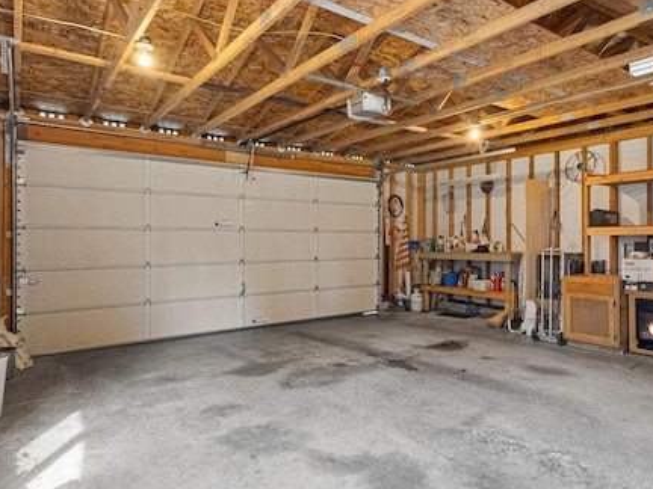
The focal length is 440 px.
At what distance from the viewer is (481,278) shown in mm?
7753

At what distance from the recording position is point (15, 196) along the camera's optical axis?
5655 mm

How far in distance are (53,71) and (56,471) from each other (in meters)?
4.00

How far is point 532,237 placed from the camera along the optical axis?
6.17 m

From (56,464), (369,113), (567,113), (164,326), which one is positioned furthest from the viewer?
(164,326)

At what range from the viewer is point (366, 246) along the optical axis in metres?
8.33

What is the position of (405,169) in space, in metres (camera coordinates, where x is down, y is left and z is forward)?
(-1.47, -1.58, 8.56)

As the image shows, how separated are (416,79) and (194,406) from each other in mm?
3652

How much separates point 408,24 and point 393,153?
4801 mm

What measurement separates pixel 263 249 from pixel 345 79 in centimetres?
354

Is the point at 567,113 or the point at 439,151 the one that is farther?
the point at 439,151

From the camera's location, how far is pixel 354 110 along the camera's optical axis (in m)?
4.29

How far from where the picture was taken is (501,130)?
584 cm

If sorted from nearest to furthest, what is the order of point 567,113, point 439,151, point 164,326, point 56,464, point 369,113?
1. point 56,464
2. point 369,113
3. point 567,113
4. point 164,326
5. point 439,151

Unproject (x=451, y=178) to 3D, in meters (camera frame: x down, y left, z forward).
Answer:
(-1.29, -2.46, 8.43)

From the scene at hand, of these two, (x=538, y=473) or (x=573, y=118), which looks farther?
(x=573, y=118)

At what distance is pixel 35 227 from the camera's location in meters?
5.76

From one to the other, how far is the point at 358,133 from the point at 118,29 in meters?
3.45

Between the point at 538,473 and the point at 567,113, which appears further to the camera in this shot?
the point at 567,113

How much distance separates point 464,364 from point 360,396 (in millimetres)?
1467

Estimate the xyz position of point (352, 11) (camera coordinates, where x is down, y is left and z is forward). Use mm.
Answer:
(-1603, -195, 3042)

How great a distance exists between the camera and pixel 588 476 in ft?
7.61

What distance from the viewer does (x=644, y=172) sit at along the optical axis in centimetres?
494
